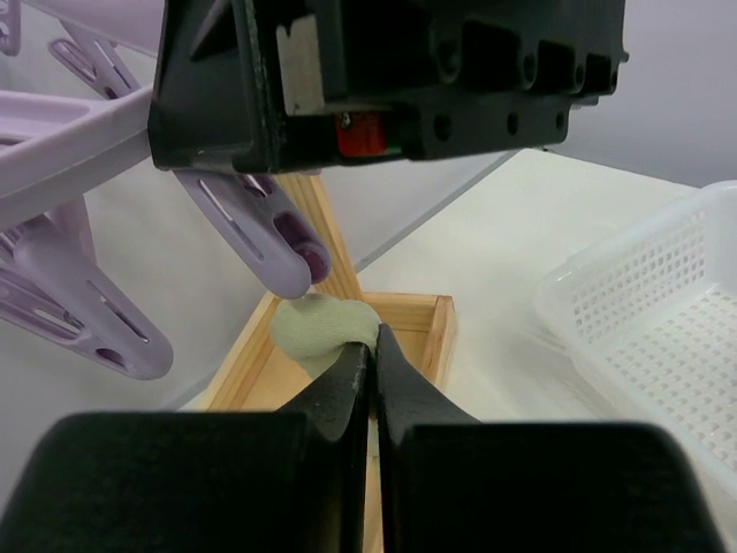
the pale sock at (317, 328) depth (from camera) (centimeters): 14.0
point (188, 360) depth (centimeters): 55.6
the pale sock at (317, 328) distance from point (220, 360) (centimeters): 48.9
point (606, 230)–point (671, 332) distance (centimeters): 17.8
proximity winner point (469, 304) vs point (671, 332): point (671, 332)
